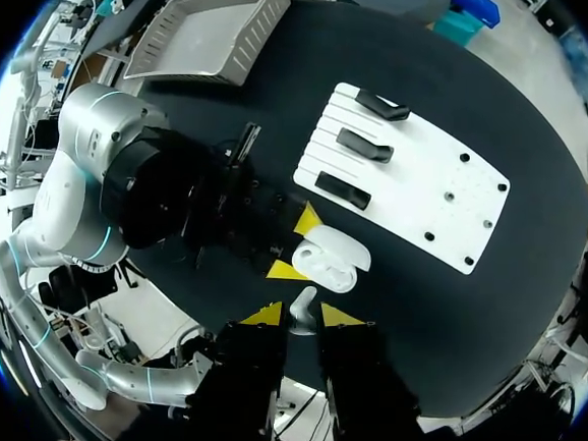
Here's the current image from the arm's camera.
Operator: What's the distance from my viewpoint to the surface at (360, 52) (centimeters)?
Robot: 23.8
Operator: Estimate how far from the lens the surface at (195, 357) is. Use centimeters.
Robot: 50.6
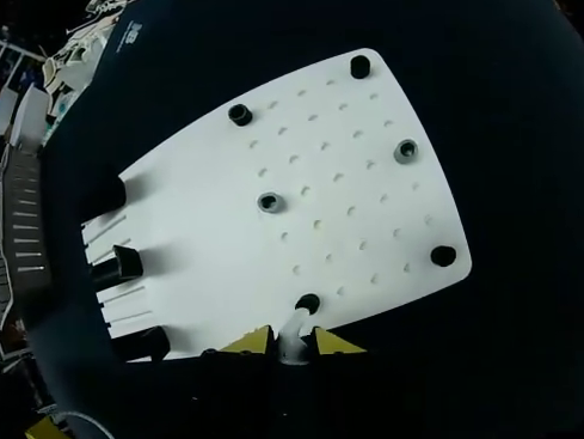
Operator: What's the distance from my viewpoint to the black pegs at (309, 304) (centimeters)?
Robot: 13.2
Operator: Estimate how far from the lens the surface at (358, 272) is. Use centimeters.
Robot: 13.4
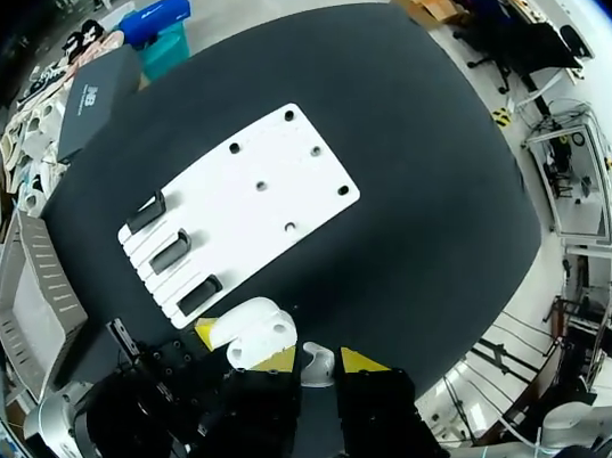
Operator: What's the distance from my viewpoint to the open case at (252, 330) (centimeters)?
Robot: 13.7
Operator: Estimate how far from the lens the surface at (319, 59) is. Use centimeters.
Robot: 31.0
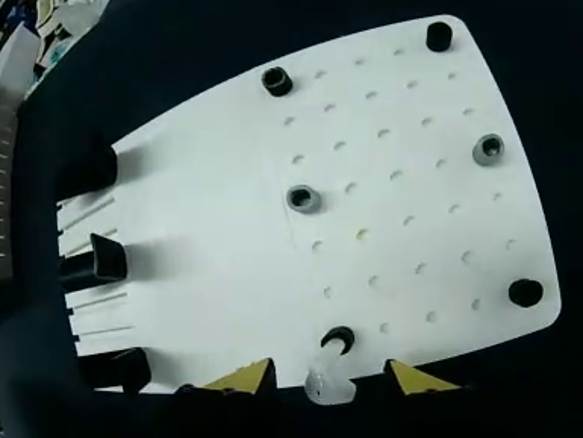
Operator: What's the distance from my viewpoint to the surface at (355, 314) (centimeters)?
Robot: 12.7
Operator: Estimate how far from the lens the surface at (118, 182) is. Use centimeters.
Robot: 18.2
